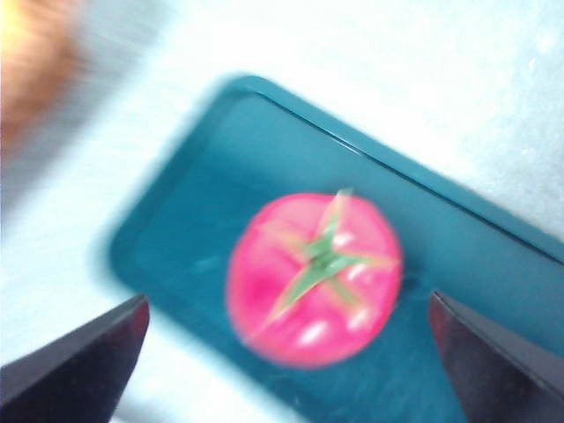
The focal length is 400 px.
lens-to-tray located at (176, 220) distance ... 25 cm
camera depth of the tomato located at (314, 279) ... 17 cm
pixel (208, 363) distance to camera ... 23 cm
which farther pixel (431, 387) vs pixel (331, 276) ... pixel (431, 387)
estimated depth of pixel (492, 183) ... 24 cm
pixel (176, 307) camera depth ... 24 cm
